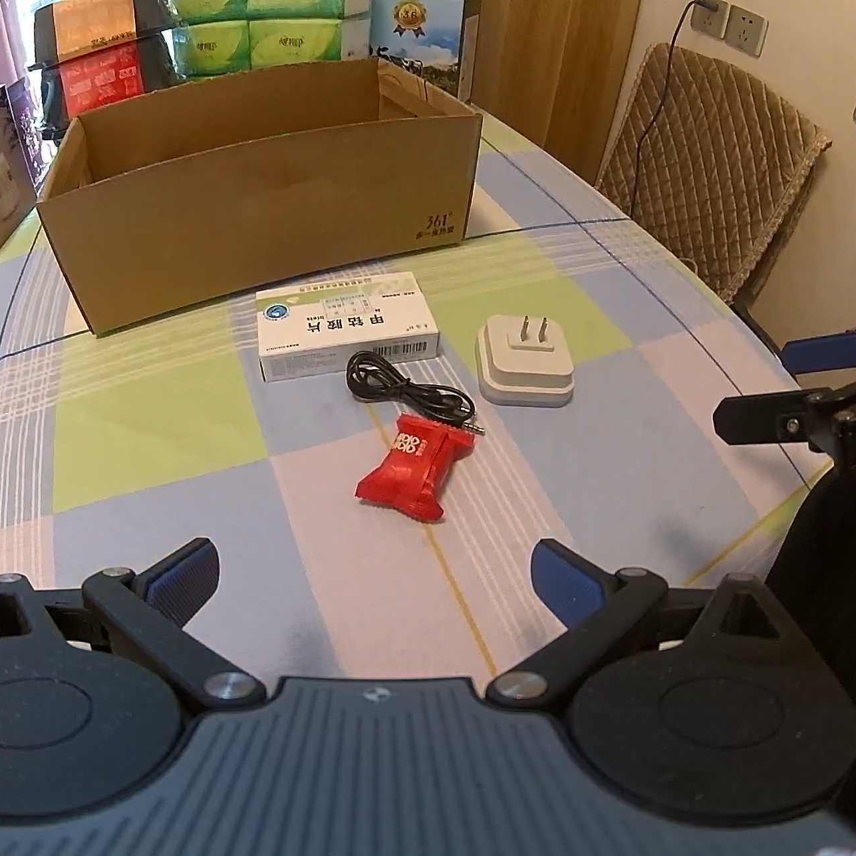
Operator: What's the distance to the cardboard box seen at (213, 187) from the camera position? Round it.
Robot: 30 cm from the camera.
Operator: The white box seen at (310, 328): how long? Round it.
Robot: 12 cm, roughly.
